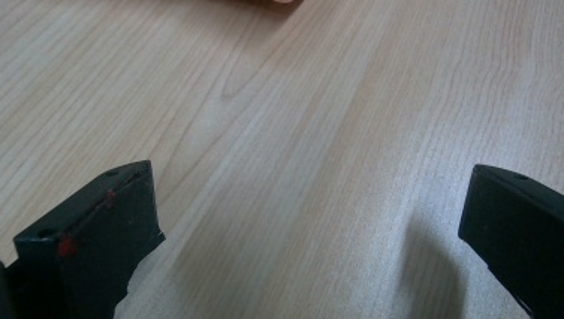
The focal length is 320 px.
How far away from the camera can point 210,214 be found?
10.8 centimetres

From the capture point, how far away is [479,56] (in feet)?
0.447

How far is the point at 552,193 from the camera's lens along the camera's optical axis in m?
0.069

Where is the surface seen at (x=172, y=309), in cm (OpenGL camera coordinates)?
(-3.3, -4.5, -9.5)

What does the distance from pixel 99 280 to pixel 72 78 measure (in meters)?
0.109

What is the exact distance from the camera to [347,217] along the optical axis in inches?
4.19

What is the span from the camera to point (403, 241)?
102 millimetres

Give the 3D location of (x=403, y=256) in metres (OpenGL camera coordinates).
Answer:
(0.037, -0.030, -0.100)

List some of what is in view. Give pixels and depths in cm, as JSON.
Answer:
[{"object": "table", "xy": [320, 135], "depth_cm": 12.1}]

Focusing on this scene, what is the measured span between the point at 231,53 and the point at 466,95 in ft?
0.320

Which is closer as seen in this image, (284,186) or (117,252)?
(117,252)

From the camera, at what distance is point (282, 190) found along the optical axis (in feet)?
0.365

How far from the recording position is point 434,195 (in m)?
0.109

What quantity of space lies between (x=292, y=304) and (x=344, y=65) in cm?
9.5

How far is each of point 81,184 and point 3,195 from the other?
0.094 feet

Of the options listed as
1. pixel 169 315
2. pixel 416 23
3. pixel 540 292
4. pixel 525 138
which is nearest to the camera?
pixel 540 292

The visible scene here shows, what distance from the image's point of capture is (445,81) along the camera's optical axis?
0.131 metres

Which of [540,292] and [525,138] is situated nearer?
[540,292]
